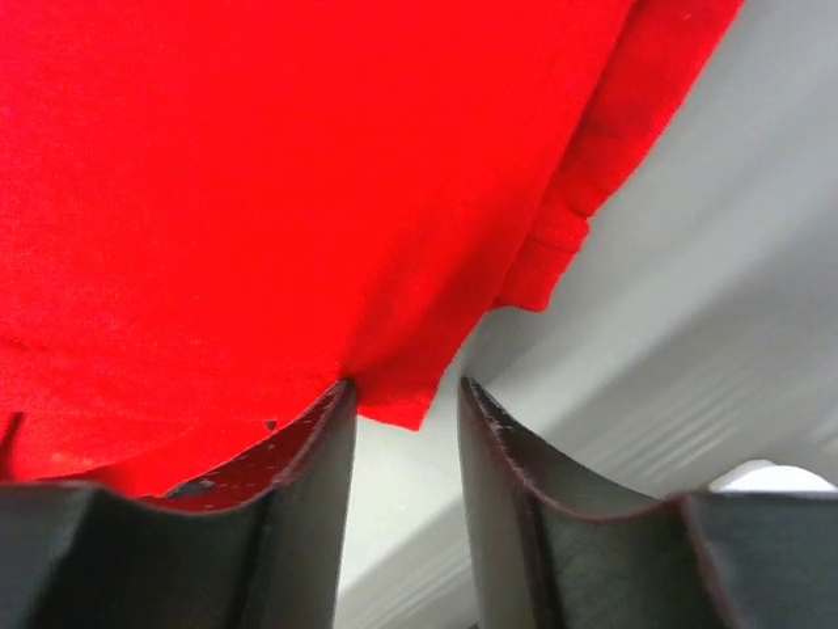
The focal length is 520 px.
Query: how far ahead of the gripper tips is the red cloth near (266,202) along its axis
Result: around 1.4 centimetres
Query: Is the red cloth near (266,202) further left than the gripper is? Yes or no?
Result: yes
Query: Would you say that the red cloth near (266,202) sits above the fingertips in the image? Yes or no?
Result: yes
